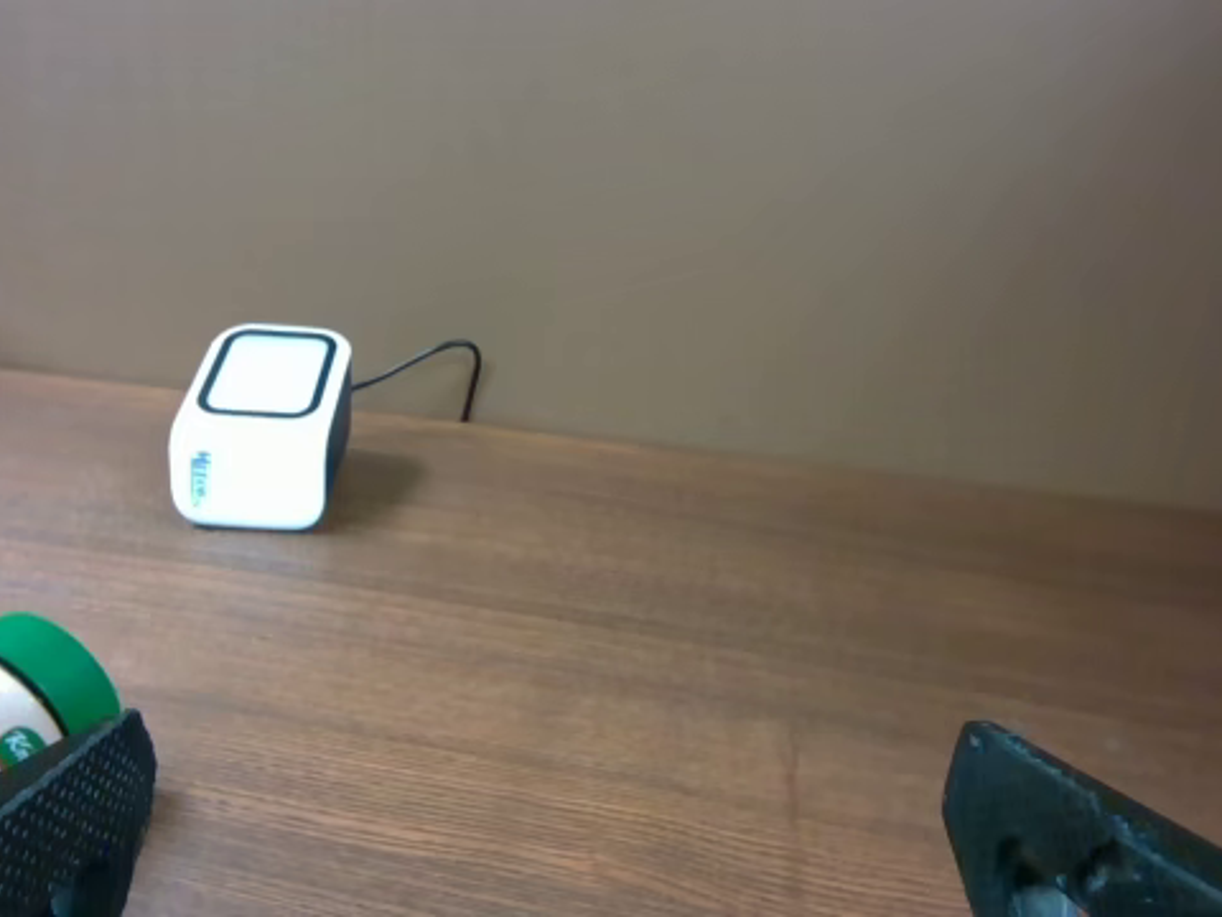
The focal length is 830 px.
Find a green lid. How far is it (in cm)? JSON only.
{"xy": [24, 640], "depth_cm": 28.7}
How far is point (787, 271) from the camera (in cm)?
56.7
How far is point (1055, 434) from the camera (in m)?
0.594
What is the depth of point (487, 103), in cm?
54.4
